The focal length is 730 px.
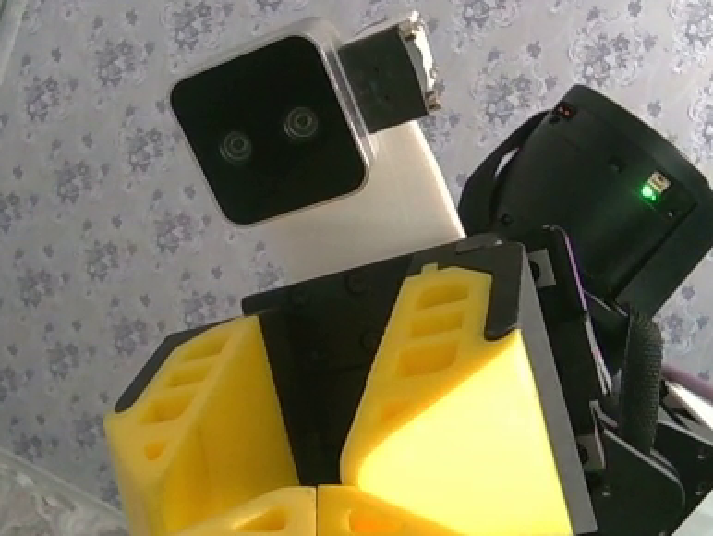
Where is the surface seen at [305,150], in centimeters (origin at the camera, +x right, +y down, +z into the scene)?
(-1.3, -2.9, 17.9)

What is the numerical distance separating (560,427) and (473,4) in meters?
0.575

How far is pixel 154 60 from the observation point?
2.241ft

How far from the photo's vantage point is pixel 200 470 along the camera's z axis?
5.03 inches

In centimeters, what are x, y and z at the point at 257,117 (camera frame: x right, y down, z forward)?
(-2.5, -3.7, 17.7)

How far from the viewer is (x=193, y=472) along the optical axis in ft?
0.411

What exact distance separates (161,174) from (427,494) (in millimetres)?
652

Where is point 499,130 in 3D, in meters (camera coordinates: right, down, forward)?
(0.129, -0.125, 0.669)

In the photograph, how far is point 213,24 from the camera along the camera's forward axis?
0.669m

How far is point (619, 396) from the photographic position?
255mm

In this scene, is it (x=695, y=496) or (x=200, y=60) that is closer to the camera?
(x=695, y=496)

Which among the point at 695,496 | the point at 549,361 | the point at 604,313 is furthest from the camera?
the point at 695,496

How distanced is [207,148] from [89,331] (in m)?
0.651

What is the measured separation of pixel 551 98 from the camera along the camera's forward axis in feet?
2.156

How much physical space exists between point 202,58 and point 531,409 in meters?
0.627

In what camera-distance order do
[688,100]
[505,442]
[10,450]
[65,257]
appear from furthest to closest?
1. [10,450]
2. [65,257]
3. [688,100]
4. [505,442]

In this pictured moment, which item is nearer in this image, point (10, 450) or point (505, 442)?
point (505, 442)

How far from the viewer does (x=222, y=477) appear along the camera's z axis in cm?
13.6

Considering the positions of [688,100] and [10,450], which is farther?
[10,450]

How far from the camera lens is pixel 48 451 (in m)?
0.821

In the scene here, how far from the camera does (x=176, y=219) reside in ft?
2.382

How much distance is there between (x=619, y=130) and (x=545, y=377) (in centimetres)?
12.7

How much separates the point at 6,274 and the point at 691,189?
717mm
